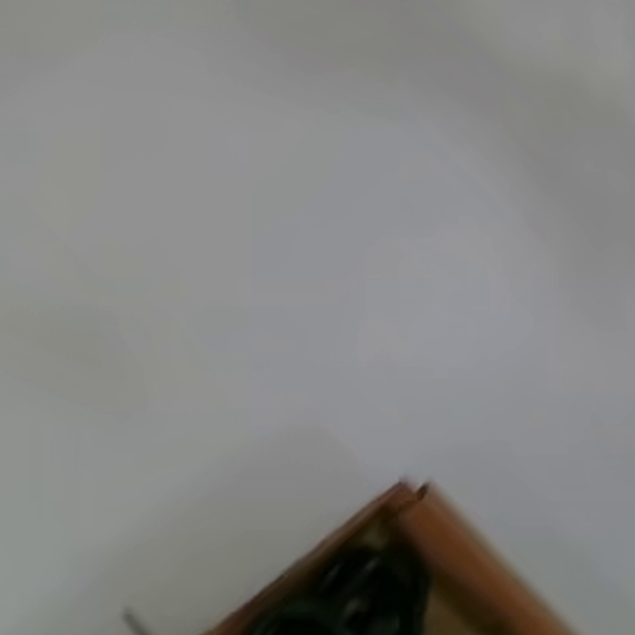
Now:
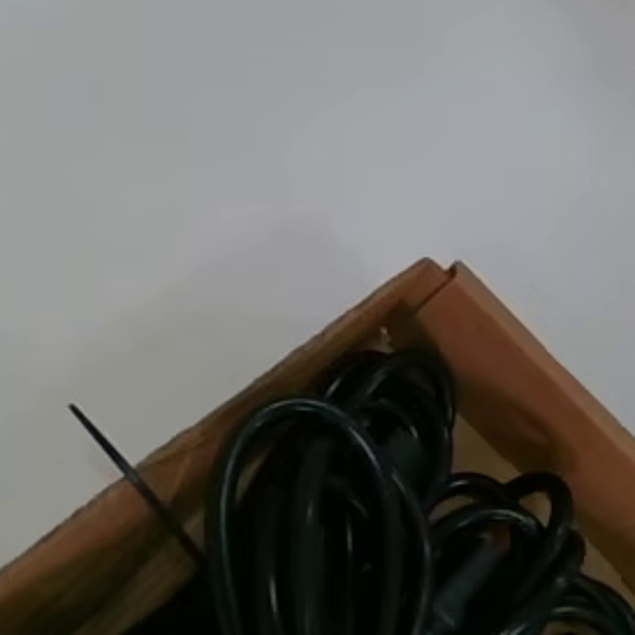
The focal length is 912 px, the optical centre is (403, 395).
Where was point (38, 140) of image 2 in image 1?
[101, 369]
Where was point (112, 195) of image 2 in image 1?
[157, 413]
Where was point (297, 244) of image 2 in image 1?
[305, 448]
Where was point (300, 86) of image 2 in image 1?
[311, 311]
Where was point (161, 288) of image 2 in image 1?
[194, 490]
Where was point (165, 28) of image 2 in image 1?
[204, 268]
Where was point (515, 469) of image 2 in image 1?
out of view
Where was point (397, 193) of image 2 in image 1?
[389, 399]
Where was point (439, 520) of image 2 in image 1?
out of view
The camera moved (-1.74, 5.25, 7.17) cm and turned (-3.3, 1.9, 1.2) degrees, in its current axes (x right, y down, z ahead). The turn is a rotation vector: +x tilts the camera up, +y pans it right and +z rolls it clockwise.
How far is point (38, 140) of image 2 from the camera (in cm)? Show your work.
Same point in image 1: (101, 369)
Lens distortion: small
Corrected for the turn = (101, 369) rotated by (3.3, -1.9, -1.2) degrees = (65, 322)
Parallax in y = 322 - 140 = 182 px
Pixels from centre = 322 - 395 = -73 px
Depth = (focal length × move down - pixels from centre × move ahead) / parallax = (912 × 5.25 - (-73) × 7.17) / 182 = (4788 - (-523.41)) / 182 = 5311.41 / 182 = 29.2 cm
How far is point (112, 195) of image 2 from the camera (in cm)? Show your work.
Same point in image 1: (157, 413)
Lens distortion: small
Corrected for the turn = (157, 413) rotated by (3.3, -1.9, -1.2) degrees = (124, 366)
Parallax in y = 366 - 195 = 171 px
Pixels from centre = 366 - 395 = -29 px
Depth = (focal length × move down - pixels from centre × move ahead) / parallax = (912 × 5.25 - (-29) × 7.17) / 171 = (4788 - (-207.93)) / 171 = 4995.93 / 171 = 29.2 cm
